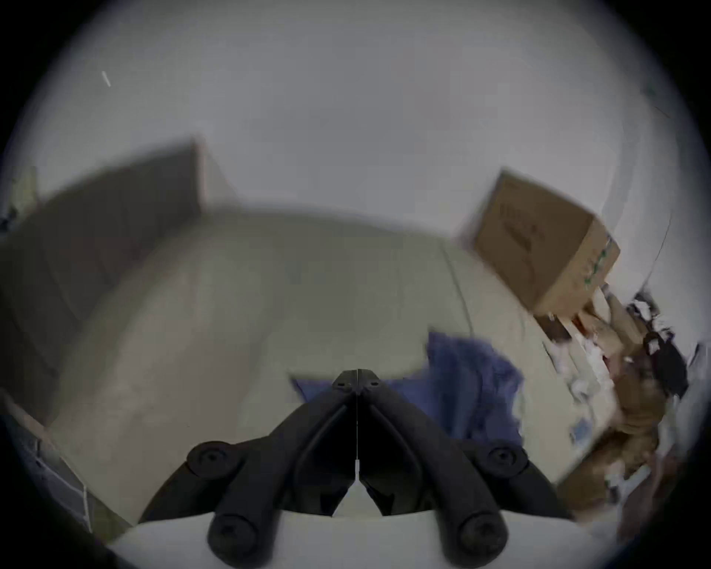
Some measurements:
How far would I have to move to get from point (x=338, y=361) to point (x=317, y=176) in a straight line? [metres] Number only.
0.802
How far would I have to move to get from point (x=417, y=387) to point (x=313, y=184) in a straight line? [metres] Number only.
0.885
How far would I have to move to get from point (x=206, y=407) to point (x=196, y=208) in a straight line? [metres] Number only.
0.931
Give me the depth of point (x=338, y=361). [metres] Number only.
0.368
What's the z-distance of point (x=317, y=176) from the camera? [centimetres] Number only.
85.2
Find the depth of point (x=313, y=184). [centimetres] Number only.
87.1
